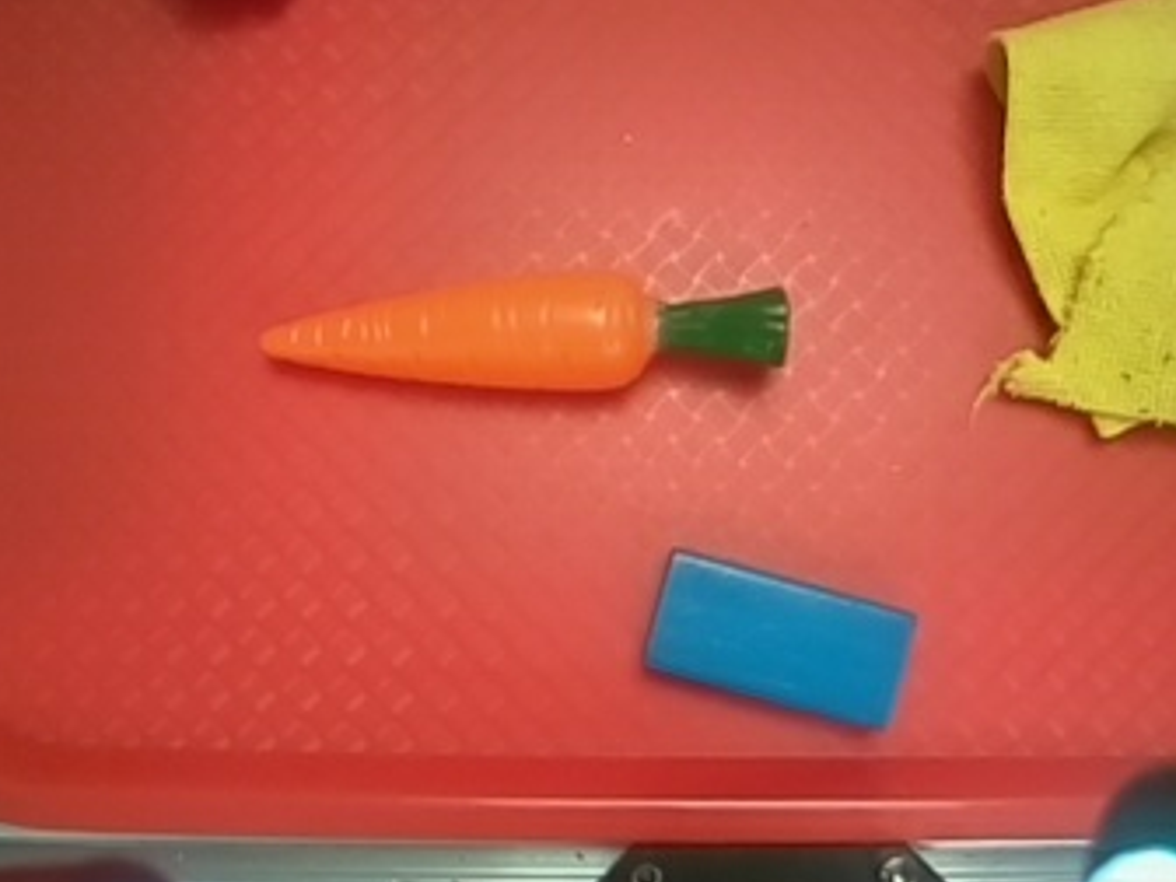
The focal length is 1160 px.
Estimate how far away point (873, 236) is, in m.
0.296
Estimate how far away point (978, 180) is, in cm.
29.8
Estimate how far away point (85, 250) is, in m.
0.292
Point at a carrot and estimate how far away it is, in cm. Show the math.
Location: (481, 330)
Edges: (264, 334), (789, 334)
Apparent span = 789 − 264 = 525 px
Physical span ≈ 12.7 cm
Distance from the camera = focal length × physical span ÷ apparent span = 1160 × 12.7 ÷ 525 = 28.1 cm
